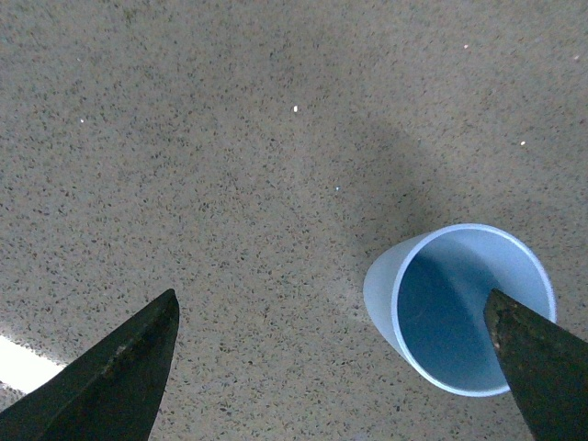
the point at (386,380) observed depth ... 25 centimetres.
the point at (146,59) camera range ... 27 centimetres.
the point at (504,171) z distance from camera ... 28 centimetres.
